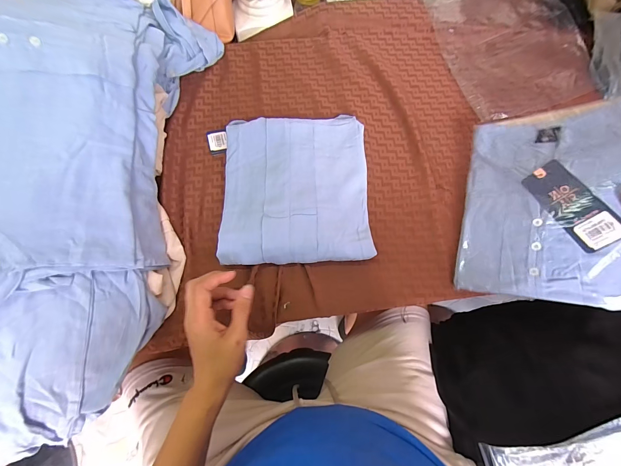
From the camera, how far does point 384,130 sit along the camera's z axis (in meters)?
0.544

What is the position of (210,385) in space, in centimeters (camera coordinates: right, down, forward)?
(-11.2, 17.0, 33.1)

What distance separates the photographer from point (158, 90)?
48.8 centimetres

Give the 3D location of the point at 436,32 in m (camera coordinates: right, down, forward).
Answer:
(0.254, -0.404, 0.598)

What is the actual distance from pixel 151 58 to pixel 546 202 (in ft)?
1.899

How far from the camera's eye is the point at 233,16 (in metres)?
0.610

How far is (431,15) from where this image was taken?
59.3 cm

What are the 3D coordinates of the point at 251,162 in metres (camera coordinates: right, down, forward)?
(-0.096, -0.116, 0.487)

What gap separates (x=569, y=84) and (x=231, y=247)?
66.8cm

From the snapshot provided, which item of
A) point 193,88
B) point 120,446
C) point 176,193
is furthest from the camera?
point 120,446

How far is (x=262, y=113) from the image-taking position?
0.546 m

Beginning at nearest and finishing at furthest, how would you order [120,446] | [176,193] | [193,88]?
[176,193] → [193,88] → [120,446]

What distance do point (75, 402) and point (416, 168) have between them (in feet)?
1.923

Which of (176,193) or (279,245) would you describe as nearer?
(279,245)

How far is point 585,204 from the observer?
0.349m

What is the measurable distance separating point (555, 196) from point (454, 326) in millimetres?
261

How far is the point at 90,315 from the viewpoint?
1.130 feet

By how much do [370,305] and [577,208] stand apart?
28.2 cm

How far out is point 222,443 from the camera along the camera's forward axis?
424 mm

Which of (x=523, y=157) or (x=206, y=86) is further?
(x=206, y=86)

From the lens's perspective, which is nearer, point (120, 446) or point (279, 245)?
point (279, 245)

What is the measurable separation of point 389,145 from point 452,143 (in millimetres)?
113

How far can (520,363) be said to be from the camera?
0.443 m
